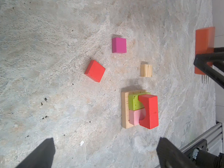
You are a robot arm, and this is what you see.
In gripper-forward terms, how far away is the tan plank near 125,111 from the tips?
Along the gripper's pointing direction, the tan plank near 125,111 lies ahead of the fingertips by 160 mm.
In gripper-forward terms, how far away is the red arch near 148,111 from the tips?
Along the gripper's pointing direction, the red arch near 148,111 lies ahead of the fingertips by 141 mm.
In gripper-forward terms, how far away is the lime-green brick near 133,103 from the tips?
Along the gripper's pointing direction, the lime-green brick near 133,103 lies ahead of the fingertips by 161 mm.
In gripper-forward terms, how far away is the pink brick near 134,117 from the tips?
Along the gripper's pointing direction, the pink brick near 134,117 lies ahead of the fingertips by 148 mm.
